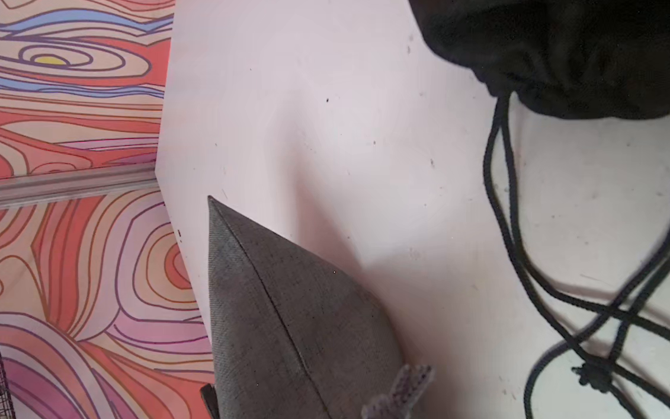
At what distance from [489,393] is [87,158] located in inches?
30.91

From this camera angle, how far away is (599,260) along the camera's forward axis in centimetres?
14.5

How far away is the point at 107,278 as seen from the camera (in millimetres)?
745

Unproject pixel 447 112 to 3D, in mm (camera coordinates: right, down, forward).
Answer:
(56, -44, 196)

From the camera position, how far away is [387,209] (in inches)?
9.73

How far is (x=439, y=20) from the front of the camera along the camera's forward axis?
0.360ft

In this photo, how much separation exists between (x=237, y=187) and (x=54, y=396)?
18.99 inches

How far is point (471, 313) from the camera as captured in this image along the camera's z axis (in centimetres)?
20.3

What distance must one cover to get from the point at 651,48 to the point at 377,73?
0.161m

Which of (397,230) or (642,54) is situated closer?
(642,54)

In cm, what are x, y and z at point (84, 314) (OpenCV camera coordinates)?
(-42.2, 17.0, 71.0)

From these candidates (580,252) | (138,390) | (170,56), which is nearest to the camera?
(580,252)

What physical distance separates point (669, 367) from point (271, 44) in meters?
0.317

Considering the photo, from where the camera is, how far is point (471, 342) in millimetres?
206

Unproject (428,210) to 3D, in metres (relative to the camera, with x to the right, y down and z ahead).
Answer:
(0.052, 0.001, 0.218)

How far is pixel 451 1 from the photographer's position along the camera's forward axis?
0.103 meters

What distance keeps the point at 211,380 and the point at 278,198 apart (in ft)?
1.641

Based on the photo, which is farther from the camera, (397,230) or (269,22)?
(269,22)

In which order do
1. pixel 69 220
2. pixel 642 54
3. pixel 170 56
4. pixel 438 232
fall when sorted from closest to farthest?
pixel 642 54 → pixel 438 232 → pixel 170 56 → pixel 69 220

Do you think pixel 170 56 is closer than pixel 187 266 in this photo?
Yes

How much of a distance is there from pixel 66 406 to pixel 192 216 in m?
0.345

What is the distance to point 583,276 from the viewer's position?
150 millimetres

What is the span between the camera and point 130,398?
2.235 feet
